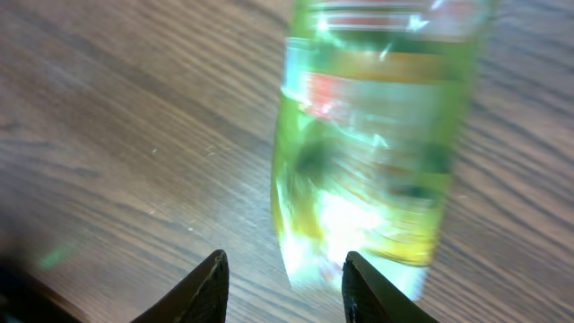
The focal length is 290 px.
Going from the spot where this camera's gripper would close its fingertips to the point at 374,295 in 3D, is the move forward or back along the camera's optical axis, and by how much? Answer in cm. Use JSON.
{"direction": "back", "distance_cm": 3.1}

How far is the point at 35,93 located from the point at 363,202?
0.781ft

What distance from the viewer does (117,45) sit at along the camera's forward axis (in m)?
0.17

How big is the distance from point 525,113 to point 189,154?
0.556 ft

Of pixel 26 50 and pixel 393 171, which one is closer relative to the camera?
pixel 393 171

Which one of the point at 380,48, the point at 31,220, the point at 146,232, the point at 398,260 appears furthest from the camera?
the point at 31,220

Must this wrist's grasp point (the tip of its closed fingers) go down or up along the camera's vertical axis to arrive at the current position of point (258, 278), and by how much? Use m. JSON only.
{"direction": "down", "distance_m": 0.046}

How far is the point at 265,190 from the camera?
6.76 inches

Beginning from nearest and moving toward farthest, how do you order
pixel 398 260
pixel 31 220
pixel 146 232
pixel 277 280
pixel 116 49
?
pixel 398 260 → pixel 116 49 → pixel 277 280 → pixel 146 232 → pixel 31 220

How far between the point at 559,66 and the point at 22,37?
293 mm

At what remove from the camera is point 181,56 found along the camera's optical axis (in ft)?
0.52

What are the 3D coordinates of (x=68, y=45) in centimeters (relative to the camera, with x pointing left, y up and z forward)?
(13.6, 7.3, 18.2)

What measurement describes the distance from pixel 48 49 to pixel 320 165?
0.631 feet

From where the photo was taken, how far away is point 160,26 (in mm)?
156

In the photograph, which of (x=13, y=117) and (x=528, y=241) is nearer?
(x=528, y=241)

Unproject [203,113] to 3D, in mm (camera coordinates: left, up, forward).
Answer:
(46, 27, 167)

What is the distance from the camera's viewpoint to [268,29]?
0.454 feet

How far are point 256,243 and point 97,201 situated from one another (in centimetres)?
13.7

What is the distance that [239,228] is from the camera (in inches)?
7.41

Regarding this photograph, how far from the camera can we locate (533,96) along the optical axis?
0.11 meters

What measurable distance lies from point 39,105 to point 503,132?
288 millimetres

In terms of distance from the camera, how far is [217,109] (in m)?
0.16

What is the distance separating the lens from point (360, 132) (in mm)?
135

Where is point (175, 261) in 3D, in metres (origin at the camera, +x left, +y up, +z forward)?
(0.083, -0.078, 0.222)

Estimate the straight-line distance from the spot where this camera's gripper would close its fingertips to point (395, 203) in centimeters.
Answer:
7.3

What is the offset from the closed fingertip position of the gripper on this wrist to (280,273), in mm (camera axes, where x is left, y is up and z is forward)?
(2, -39, 96)

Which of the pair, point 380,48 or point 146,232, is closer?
point 380,48
